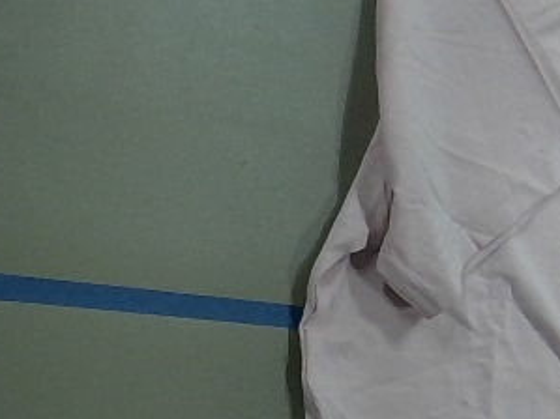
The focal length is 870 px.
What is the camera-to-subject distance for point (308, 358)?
1.168 feet

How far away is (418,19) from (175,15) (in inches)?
5.16

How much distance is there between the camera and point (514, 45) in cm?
47.6

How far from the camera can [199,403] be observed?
335 millimetres

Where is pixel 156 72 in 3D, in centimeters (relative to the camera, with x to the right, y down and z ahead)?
(-5.2, -5.8, 36.9)

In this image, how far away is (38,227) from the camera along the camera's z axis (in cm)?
32.4

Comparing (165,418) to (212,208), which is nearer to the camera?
(165,418)

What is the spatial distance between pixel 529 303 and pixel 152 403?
19.6cm

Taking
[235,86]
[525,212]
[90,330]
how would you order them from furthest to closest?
[525,212] > [235,86] > [90,330]

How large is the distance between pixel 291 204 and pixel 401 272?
55 mm

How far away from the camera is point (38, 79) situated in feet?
1.12

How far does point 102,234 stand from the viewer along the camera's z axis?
336 millimetres

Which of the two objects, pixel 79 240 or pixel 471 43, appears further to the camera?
pixel 471 43

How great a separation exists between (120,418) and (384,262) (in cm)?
13.1

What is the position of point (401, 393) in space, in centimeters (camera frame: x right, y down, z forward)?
(5.2, 7.9, 37.8)

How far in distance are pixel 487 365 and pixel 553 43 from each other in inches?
7.42

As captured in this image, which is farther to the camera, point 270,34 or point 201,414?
point 270,34

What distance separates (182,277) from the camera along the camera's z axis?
1.139ft

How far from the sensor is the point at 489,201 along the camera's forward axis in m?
0.43

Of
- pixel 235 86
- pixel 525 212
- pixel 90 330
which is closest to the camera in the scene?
pixel 90 330

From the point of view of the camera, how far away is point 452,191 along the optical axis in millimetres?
423

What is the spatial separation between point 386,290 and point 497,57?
0.15m

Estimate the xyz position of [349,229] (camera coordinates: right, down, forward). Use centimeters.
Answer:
(2.9, 0.9, 37.9)
